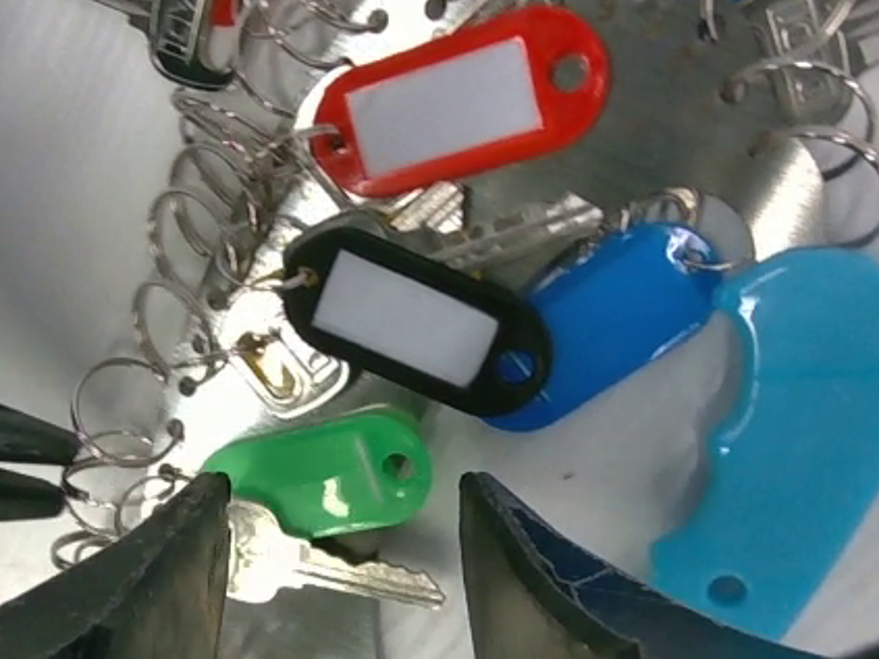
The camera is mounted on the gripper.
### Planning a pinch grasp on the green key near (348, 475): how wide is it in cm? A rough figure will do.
2 centimetres

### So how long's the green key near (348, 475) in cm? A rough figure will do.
4 centimetres

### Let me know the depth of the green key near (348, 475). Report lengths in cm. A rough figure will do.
15 centimetres

